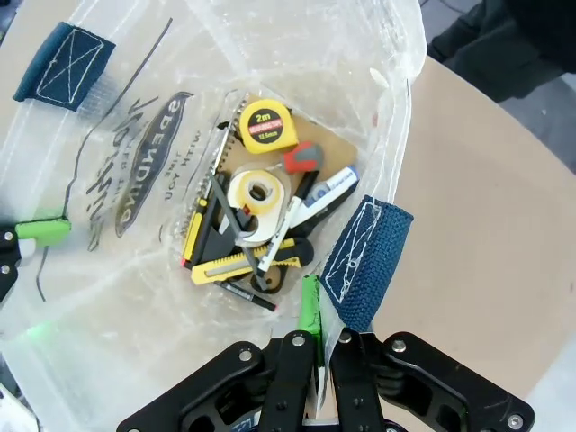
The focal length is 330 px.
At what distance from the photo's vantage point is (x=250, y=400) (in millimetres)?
100

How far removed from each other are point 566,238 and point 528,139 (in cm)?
17.4

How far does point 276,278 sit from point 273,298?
2.7cm

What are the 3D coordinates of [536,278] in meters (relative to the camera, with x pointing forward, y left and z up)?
(0.394, -0.380, -0.086)

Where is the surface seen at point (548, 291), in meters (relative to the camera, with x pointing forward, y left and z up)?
(0.396, -0.414, -0.109)

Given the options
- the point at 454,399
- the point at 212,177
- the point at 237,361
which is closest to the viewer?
the point at 454,399

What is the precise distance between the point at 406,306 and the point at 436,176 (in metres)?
0.175

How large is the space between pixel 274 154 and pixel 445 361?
315mm

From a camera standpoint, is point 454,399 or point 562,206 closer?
point 454,399

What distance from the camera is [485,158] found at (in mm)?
375

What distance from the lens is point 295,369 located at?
3.65 inches

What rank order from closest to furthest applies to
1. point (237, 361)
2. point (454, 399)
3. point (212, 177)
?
point (454, 399)
point (237, 361)
point (212, 177)

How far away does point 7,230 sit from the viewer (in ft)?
0.428

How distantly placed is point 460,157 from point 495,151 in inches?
2.26

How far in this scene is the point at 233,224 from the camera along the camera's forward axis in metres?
0.360

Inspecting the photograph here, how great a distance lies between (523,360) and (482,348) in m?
0.106

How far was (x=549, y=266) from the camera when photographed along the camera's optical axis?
0.390 meters

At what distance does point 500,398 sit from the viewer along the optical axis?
70 millimetres

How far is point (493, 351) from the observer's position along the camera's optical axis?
415mm

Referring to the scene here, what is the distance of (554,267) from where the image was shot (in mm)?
390

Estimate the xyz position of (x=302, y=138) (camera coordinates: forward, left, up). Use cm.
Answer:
(37.9, -1.7, 10.0)

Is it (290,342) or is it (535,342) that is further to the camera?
(535,342)

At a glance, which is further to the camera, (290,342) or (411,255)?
(411,255)
